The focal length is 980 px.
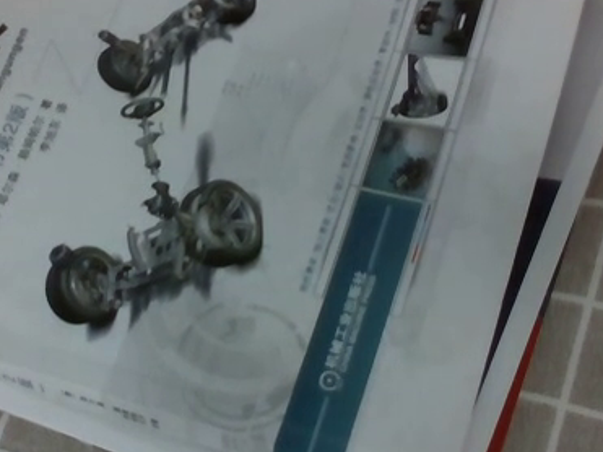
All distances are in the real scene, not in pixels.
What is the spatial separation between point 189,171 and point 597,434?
0.17 metres

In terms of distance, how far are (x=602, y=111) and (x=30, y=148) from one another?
19.6 cm

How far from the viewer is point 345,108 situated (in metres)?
0.34

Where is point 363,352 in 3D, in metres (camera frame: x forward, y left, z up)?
(0.303, -0.019, -0.039)

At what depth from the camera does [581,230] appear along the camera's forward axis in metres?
0.38

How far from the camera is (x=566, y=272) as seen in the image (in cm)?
36.9

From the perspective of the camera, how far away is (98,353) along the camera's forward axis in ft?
1.02

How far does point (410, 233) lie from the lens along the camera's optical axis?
0.32m

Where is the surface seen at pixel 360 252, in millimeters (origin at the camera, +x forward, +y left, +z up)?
(317, -19, -9)

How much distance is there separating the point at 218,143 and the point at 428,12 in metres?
0.08

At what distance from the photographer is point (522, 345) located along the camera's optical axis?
0.32 meters

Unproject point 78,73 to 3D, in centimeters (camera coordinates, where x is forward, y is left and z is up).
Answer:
(35.7, 8.0, 5.5)

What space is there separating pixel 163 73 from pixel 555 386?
0.18m

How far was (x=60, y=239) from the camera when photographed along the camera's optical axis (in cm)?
32.9

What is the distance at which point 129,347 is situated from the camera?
1.020ft

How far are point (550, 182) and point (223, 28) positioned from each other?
0.12 m

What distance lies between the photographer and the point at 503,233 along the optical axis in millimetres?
316

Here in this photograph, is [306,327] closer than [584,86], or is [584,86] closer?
[306,327]

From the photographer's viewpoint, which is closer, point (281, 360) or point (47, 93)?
point (281, 360)

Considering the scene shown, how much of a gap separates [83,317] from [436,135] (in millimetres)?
130
